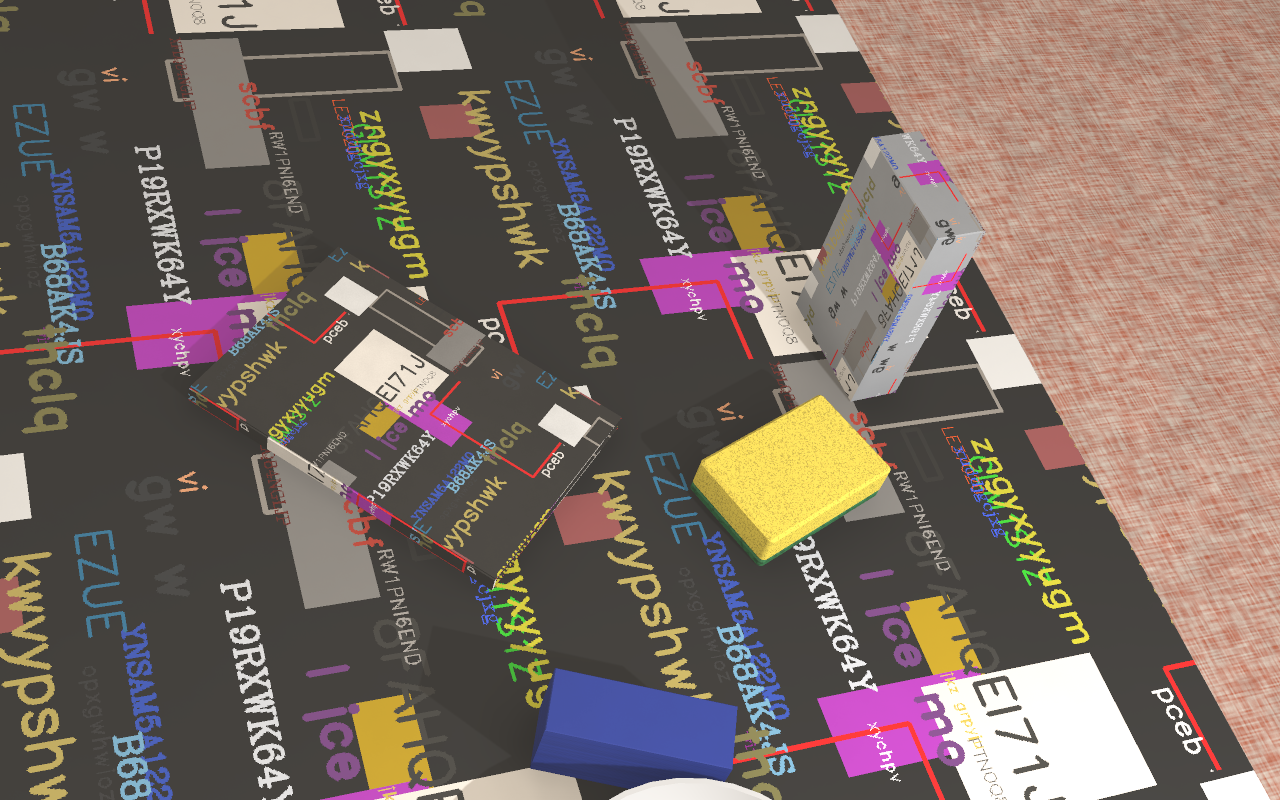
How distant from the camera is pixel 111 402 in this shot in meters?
0.999

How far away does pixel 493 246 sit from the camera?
1.146m

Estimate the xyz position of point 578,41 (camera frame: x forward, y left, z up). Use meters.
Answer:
(1.299, 0.049, 0.284)

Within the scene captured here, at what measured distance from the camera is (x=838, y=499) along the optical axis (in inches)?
40.93

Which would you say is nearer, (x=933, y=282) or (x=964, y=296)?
(x=933, y=282)

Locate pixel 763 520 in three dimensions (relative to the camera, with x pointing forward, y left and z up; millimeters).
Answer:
(1016, -77, -75)

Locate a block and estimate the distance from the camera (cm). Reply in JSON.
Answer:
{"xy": [630, 733], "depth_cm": 88.7}

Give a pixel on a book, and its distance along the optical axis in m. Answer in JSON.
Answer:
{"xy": [408, 414], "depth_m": 1.028}

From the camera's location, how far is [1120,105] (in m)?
2.471

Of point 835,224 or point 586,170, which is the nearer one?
point 835,224

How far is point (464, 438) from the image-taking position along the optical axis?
102.6 cm

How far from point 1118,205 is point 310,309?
5.135ft

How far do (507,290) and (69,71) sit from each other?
1.150 feet

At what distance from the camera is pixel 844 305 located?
1.117m

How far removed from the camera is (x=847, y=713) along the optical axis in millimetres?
982

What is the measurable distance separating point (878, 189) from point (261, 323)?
1.326 ft

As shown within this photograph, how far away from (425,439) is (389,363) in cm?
6.2

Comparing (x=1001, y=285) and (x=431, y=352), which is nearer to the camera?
(x=431, y=352)

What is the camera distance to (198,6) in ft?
4.024
